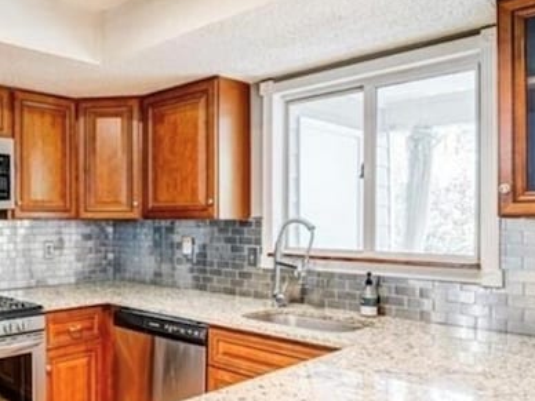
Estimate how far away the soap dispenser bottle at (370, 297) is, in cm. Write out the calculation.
Edges: (369, 271), (369, 317)
Physical span ≈ 22.0 cm
Span in pixels = 317 − 271 = 46 px
Focal length ≈ 560 px
Depth = focal length × physical span / span in pixels = 560 × 22.0 / 46 = 267.8 cm
